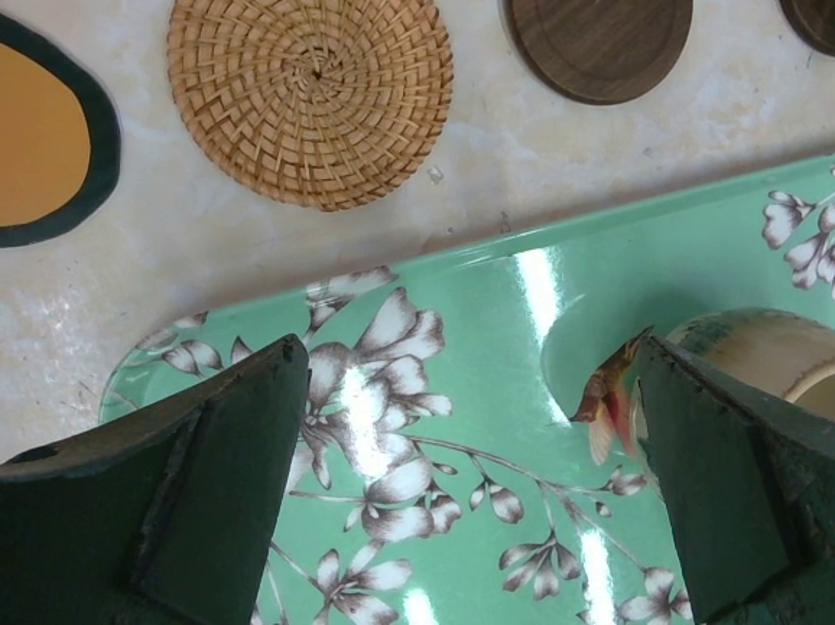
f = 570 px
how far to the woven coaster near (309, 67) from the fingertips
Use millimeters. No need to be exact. 137
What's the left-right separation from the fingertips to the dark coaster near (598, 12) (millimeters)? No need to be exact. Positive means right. 54
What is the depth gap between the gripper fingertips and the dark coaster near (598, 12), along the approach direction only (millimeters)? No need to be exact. 166
